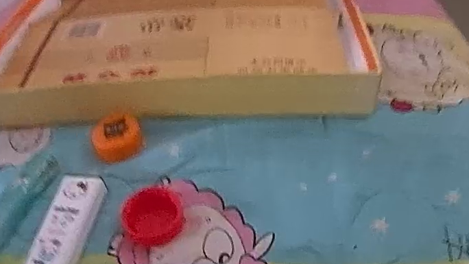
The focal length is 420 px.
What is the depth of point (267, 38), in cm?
31.6
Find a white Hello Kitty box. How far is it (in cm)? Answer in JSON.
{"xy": [61, 238], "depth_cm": 19.3}
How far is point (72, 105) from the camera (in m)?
0.251
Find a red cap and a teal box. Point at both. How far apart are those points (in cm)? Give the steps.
Red cap: pixel (150, 217), depth ≈ 21.0 cm
Teal box: pixel (13, 210), depth ≈ 21.2 cm
Offset across the image ≈ 8.4 cm
Depth offset = 21.2 - 21.0 = 0.2 cm
Distance = √(offset across the image² + depth offset²) = √(8.4² + 0.2²) = 8.4 cm
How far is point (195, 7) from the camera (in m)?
0.359
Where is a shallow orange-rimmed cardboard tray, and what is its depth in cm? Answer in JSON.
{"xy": [167, 106], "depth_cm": 25.5}
